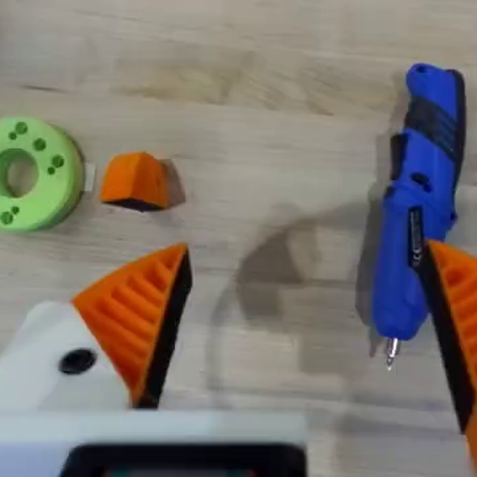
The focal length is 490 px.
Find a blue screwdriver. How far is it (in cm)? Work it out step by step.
Location: (428, 146)
Endpoints: (402, 341), (437, 67)
Size in the image = √((437 − 402)² + (341 − 67)²) = 276 px
Actual size ≈ 20.2 cm
Depth = focal length × actual size ÷ size in the image = 490 × 20.2 ÷ 276 = 35.9 cm
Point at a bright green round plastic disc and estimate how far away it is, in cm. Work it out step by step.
Location: (13, 138)
Endpoints: (21, 117), (21, 231)
Size in the image = 231 − 117 = 114 px
Actual size ≈ 8.7 cm
Depth = focal length × actual size ÷ size in the image = 490 × 8.7 ÷ 114 = 37.4 cm
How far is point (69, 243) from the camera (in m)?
0.39
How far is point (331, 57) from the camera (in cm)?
39.3
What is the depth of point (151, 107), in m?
0.39
